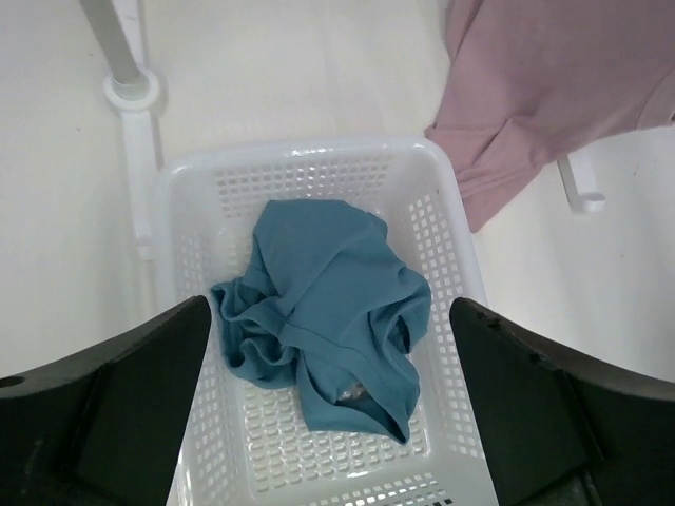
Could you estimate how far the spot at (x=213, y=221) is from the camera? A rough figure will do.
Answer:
41 cm
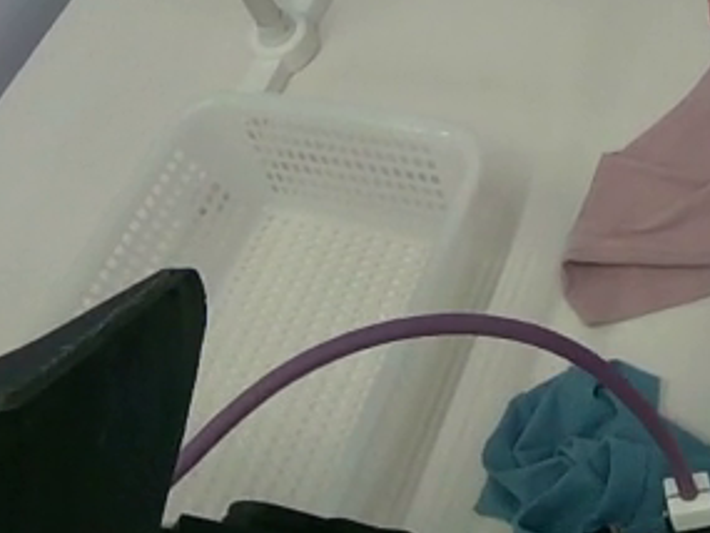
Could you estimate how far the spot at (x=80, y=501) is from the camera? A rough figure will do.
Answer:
11 cm
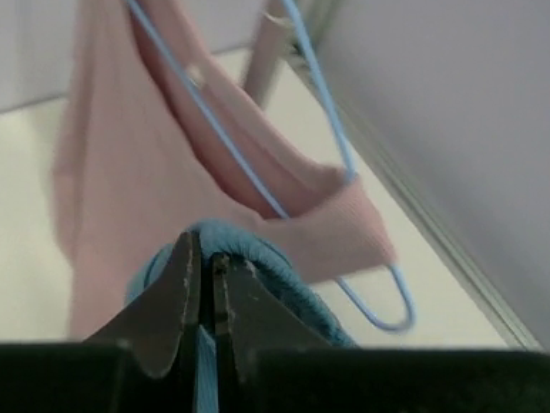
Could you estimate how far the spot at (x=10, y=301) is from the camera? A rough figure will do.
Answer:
53 cm
